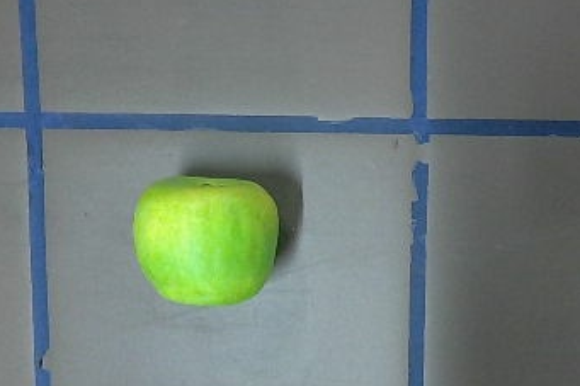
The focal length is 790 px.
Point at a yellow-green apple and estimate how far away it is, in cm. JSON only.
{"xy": [206, 242], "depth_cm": 42.1}
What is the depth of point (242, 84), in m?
0.485
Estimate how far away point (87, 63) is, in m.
0.485
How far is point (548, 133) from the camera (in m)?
0.484
